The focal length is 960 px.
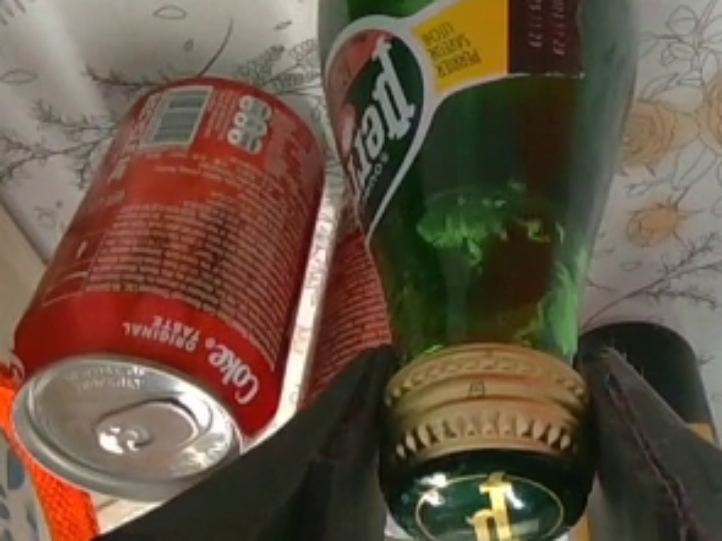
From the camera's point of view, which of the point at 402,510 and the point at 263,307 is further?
the point at 263,307

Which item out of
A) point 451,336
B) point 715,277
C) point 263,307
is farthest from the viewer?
point 715,277

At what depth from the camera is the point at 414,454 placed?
0.121 m

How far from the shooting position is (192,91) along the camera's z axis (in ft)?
0.944

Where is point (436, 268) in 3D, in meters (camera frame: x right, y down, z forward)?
(0.011, 0.000, 0.142)

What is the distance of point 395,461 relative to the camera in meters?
0.117

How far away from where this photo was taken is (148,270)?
233 millimetres

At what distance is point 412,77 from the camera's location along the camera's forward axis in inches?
6.23

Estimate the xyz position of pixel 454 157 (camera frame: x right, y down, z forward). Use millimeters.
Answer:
(15, -18, 149)

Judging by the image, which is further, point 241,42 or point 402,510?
point 241,42

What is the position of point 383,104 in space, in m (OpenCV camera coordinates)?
(0.004, -0.028, 0.160)

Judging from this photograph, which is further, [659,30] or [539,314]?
[659,30]

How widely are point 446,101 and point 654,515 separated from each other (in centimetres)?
9.0

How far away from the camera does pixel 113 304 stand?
227 millimetres

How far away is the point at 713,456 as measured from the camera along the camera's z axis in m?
0.091

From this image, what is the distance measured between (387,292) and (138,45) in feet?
0.587

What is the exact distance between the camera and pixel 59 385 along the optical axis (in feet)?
0.751

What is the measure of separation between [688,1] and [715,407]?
0.622 ft

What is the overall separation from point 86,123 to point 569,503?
244mm

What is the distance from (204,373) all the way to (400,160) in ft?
0.309

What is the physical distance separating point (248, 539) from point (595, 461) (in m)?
0.036

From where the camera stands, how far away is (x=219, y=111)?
28.1cm

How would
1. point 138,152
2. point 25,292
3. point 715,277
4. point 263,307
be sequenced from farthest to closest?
point 25,292
point 715,277
point 138,152
point 263,307
